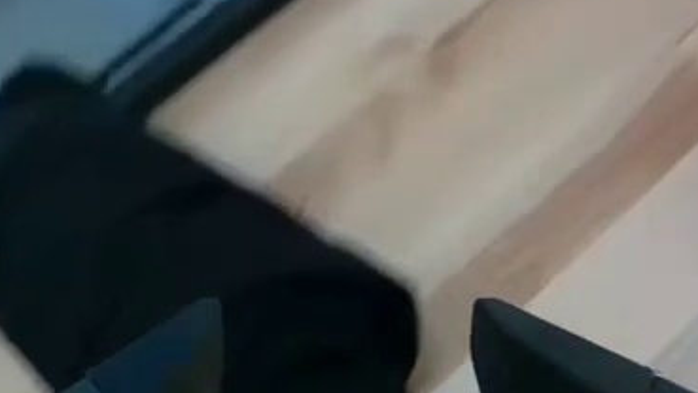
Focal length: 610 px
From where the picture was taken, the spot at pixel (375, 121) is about 33.1 cm away.
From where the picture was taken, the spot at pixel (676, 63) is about 30.9 cm away.
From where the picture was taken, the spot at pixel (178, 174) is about 24.9 cm away.
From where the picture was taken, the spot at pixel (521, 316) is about 9.9 cm away.
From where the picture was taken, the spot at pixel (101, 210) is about 23.3 cm away.
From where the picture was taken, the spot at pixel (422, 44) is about 35.8 cm away.
